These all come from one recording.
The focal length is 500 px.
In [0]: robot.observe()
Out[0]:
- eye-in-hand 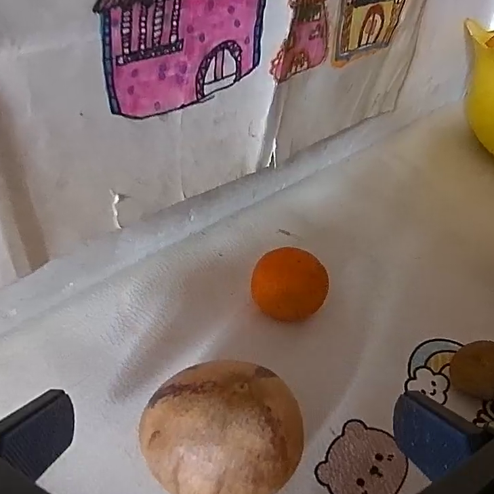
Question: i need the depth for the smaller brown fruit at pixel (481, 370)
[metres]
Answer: 0.195 m

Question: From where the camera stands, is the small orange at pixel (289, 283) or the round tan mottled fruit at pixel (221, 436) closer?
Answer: The round tan mottled fruit

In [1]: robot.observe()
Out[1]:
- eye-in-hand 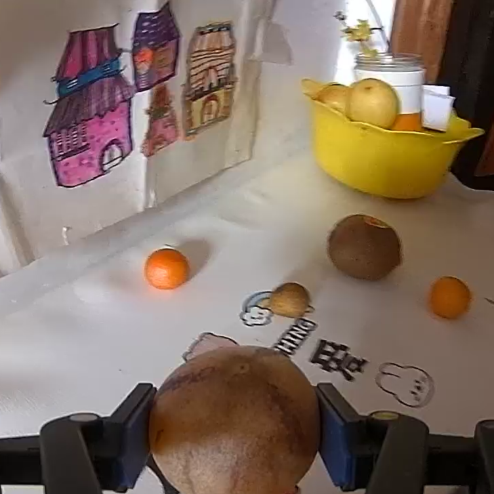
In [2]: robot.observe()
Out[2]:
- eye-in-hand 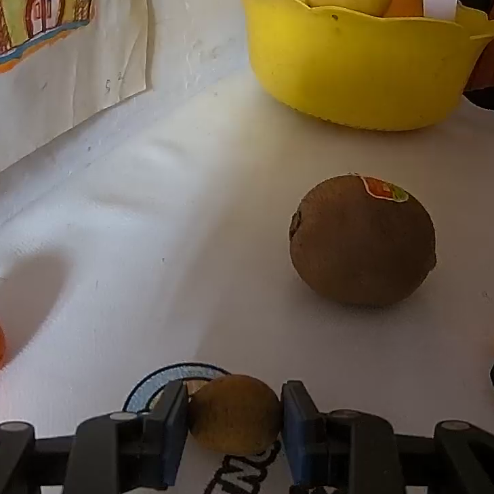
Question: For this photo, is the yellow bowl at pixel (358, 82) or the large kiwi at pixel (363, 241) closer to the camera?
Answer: The large kiwi

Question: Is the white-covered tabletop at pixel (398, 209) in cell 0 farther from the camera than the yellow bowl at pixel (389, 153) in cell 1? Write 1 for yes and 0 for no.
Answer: 0

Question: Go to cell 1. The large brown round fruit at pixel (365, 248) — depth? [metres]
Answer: 0.400 m

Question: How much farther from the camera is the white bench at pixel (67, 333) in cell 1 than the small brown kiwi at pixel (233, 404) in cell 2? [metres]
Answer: 0.183 m

